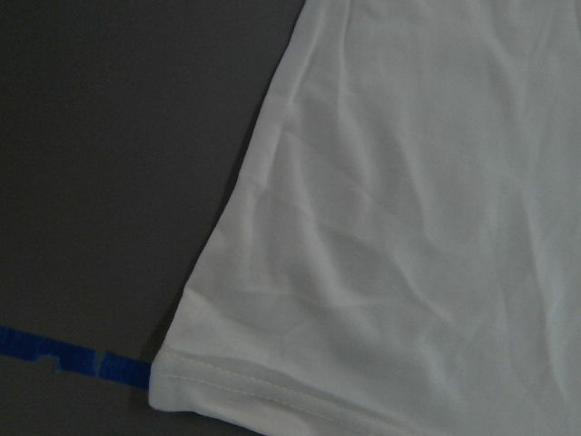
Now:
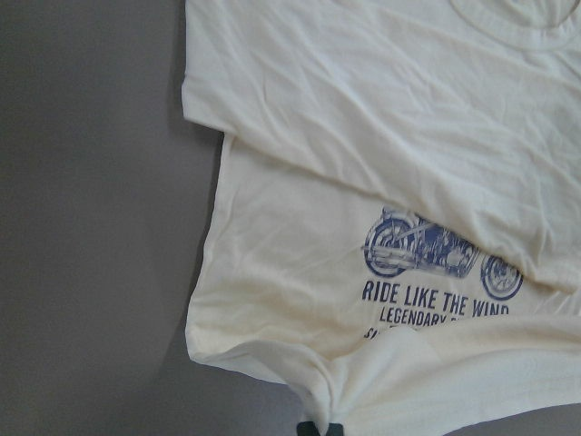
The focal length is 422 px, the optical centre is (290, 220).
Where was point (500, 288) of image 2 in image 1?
out of view
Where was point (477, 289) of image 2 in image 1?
out of view
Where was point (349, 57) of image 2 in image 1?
out of view
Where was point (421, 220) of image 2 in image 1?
out of view
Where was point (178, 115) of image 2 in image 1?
out of view
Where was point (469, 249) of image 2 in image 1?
out of view
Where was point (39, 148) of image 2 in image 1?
out of view
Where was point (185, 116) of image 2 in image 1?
out of view
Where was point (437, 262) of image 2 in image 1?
out of view
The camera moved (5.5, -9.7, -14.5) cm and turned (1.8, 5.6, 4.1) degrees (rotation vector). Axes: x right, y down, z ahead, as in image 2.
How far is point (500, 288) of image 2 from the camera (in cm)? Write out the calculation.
Match in image 1: out of view, so can't triangulate
Estimated depth: about 39.0 cm
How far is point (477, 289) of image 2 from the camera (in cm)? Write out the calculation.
Match in image 1: out of view, so can't triangulate
Estimated depth: about 38.0 cm
